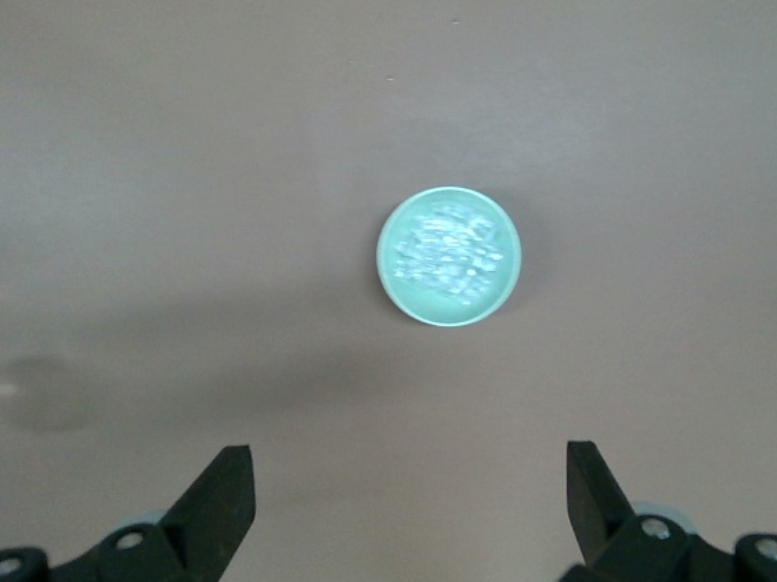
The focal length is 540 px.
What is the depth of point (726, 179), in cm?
57.2
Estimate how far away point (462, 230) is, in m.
0.541
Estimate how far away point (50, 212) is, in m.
0.537
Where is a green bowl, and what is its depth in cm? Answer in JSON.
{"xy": [450, 256], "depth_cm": 54.3}
